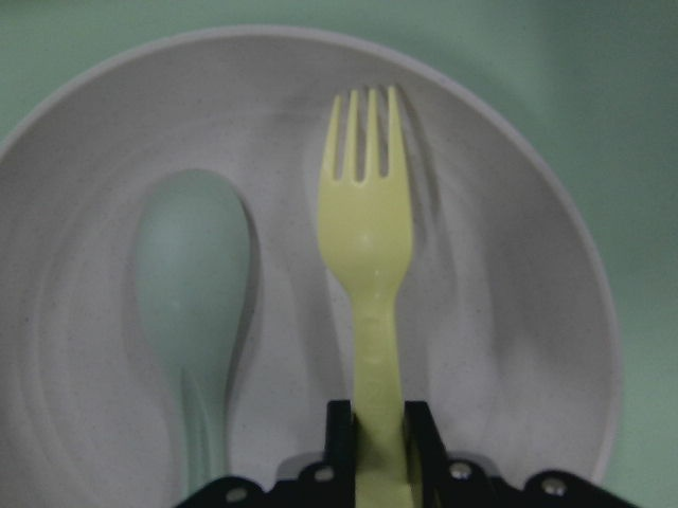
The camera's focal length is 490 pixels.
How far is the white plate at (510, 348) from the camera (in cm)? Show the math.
Actual size ≈ 13.1 cm
Edges: (285, 28), (311, 451)
Size in the image = sqrt((311 - 285)^2 + (451 - 28)^2) = 424 px
Distance = focal length * actual size / size in the image = 490 * 13.1 / 424 = 15.1 cm
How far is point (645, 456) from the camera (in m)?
0.166
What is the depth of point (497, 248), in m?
0.149
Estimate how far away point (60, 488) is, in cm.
16.7
